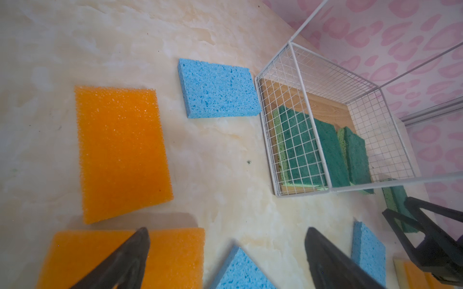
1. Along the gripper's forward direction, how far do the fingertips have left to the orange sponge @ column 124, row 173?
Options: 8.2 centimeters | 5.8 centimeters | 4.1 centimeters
5.8 centimeters
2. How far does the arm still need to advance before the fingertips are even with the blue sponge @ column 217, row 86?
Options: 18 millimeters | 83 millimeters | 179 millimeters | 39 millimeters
179 millimeters
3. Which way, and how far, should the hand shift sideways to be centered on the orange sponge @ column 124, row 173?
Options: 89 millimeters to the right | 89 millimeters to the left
89 millimeters to the left
